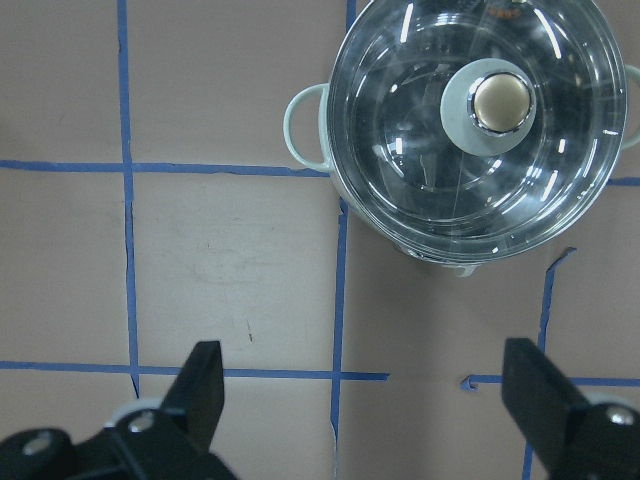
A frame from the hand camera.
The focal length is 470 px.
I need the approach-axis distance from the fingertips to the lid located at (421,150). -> 12.4 inches ahead.
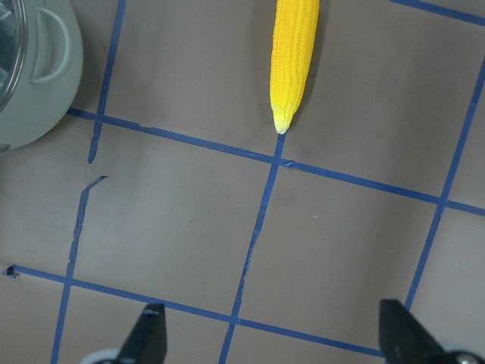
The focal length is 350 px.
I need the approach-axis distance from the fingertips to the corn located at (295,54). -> 10.8 inches ahead.
